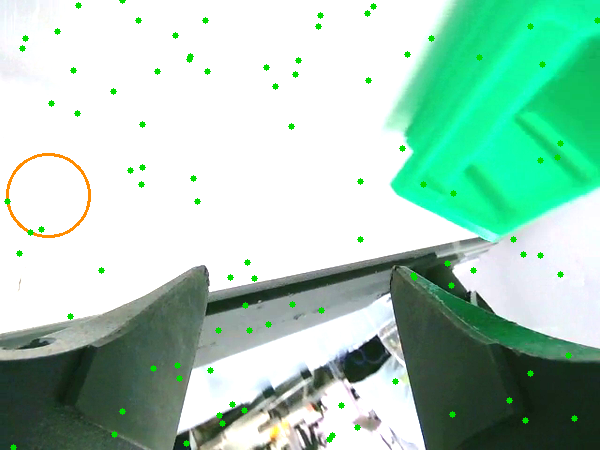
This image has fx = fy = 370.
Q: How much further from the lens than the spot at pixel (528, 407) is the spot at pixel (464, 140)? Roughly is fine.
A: The range offset of the spot at pixel (464, 140) beyond the spot at pixel (528, 407) is 0.12 m.
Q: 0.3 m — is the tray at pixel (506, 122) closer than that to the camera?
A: Yes
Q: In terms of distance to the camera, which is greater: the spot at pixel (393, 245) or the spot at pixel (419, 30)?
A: Of the spot at pixel (393, 245) and the spot at pixel (419, 30), the more remote from the camera is the spot at pixel (393, 245).
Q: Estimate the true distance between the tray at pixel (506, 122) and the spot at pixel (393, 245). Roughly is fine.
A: The straight-line distance between the tray at pixel (506, 122) and the spot at pixel (393, 245) is 0.26 m.
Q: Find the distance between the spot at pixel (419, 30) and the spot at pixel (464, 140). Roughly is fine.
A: The distance separating the spot at pixel (419, 30) and the spot at pixel (464, 140) is roughly 0.05 m.
